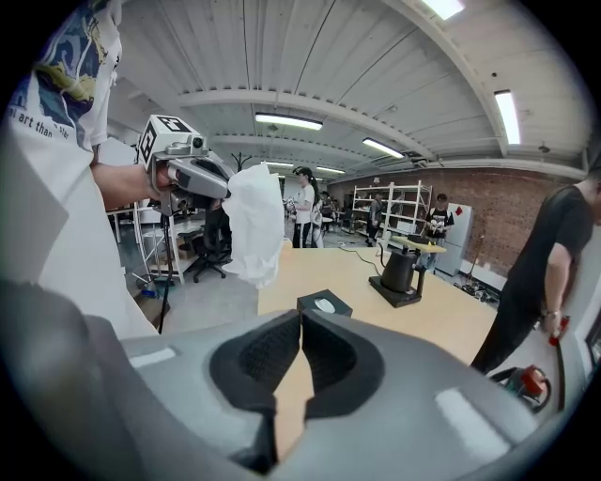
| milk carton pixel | Not found |
| box (x, y) | column 326, row 303 |
